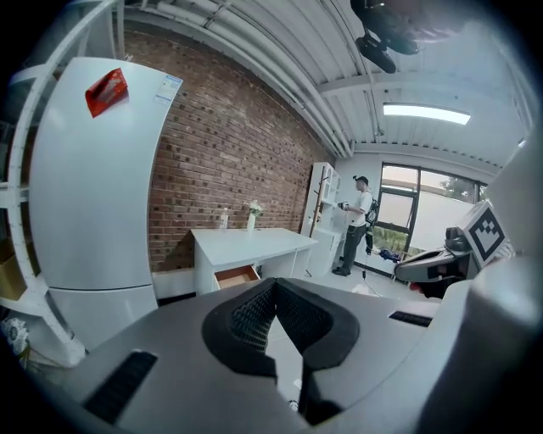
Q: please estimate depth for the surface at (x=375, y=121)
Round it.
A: 63 inches
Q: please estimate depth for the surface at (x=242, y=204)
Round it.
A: 52 inches
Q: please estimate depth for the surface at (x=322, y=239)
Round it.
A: 75 inches
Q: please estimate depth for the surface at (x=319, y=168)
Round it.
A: 81 inches
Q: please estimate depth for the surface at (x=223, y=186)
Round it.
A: 45 inches
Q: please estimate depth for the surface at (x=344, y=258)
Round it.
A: 81 inches
